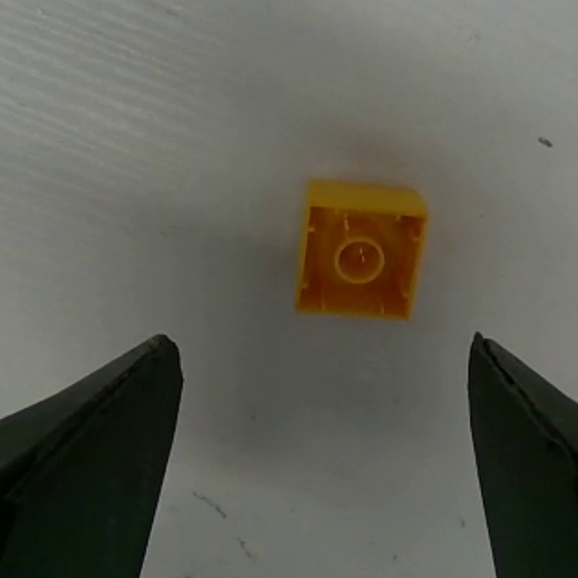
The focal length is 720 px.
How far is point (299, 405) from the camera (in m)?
0.232
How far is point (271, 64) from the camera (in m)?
0.187
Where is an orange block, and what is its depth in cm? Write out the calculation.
Location: (363, 238)
Opposite edges: (355, 314), (368, 185)
Apparent size = √((368 - 355)² + (314 - 185)²) = 130 px
Actual size ≈ 3.5 cm
Distance from the camera = focal length × actual size / apparent size = 720 × 3.5 / 130 = 19.4 cm
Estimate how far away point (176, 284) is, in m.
0.211
